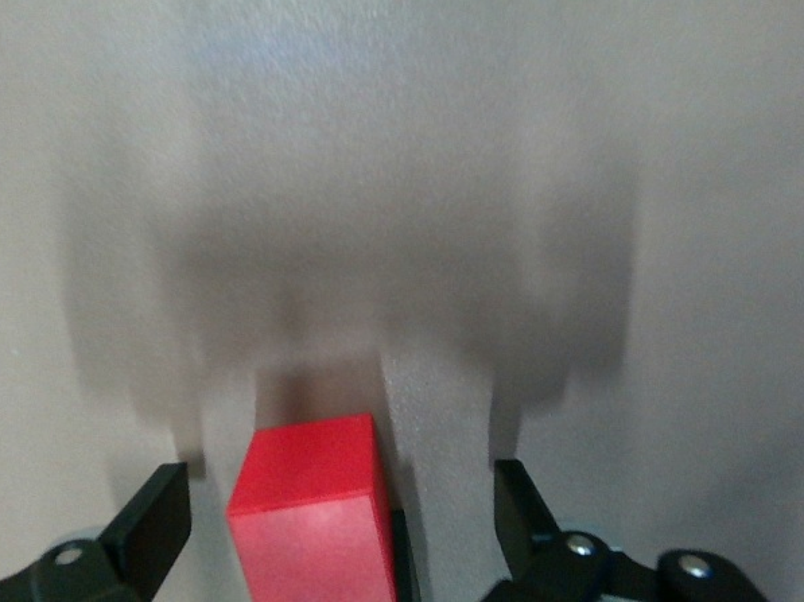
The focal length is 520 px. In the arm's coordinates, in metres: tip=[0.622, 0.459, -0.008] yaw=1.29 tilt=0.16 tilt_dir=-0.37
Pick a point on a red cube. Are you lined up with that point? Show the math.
Red cube: pixel (310, 509)
Where the gripper would land: (342, 470)
Offset right in the picture ≈ -0.004 m
Offset up in the picture ≈ 0.021 m, ignoring height (the point only appears below the landing spot because of the viewpoint)
Picture right, in the arm's axes = (cos(yaw), sin(yaw)) = (cos(1.29), sin(1.29)) = (0.277, 0.961)
Picture up, in the arm's axes = (-sin(yaw), cos(yaw)) = (-0.961, 0.277)
Move = offset right × picture right + offset up × picture up = -0.004 × (0.277, 0.961) + 0.021 × (-0.961, 0.277) = (-0.021, 0.002) m
Goal = tip + move = (0.622, 0.459) + (-0.021, 0.002) = (0.601, 0.461) m
Distance to move = √((-0.021)² + 0.002²) = 0.021 m
Lined up (within 0.02 m)? 0.021 ≥ 0.02, so no
